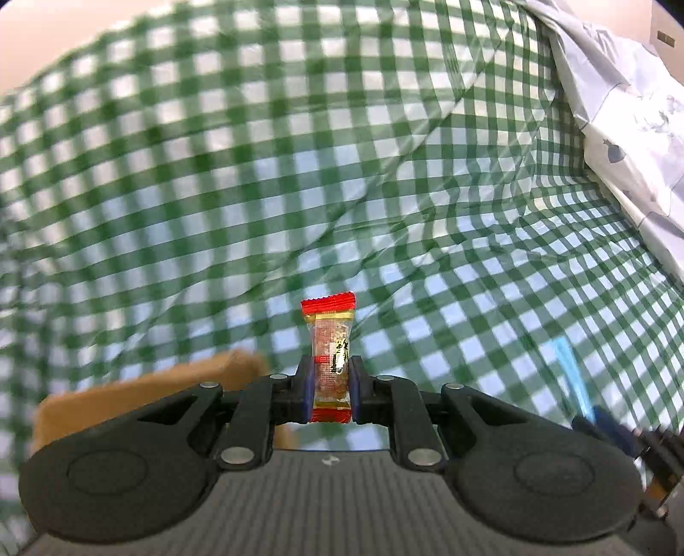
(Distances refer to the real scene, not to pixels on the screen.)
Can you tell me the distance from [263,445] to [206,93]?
0.426 m

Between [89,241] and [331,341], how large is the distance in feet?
1.445

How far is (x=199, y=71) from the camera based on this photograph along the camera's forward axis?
31.8cm

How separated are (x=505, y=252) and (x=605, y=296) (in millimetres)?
222

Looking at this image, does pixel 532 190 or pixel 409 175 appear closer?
pixel 409 175

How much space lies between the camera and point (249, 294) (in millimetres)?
436

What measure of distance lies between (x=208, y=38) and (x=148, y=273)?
352mm

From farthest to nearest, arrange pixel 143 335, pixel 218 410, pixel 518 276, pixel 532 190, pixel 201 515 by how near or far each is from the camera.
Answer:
pixel 532 190, pixel 518 276, pixel 143 335, pixel 218 410, pixel 201 515

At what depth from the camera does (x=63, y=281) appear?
37.4cm

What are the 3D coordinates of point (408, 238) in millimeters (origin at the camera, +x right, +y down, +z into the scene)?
(117, -74, 485)

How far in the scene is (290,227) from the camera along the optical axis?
42.9 centimetres

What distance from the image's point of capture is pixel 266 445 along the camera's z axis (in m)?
0.063

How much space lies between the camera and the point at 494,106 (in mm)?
473

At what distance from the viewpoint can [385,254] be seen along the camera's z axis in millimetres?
476

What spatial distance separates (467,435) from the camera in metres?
0.068

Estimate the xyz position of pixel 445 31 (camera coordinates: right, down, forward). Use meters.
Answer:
(0.186, -0.421, 0.375)

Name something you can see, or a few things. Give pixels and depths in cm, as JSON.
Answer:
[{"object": "green checked cloth", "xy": [299, 171], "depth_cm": 42.8}, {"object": "blue packet", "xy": [571, 377], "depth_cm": 33.5}]

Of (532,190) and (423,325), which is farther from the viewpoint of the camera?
(532,190)
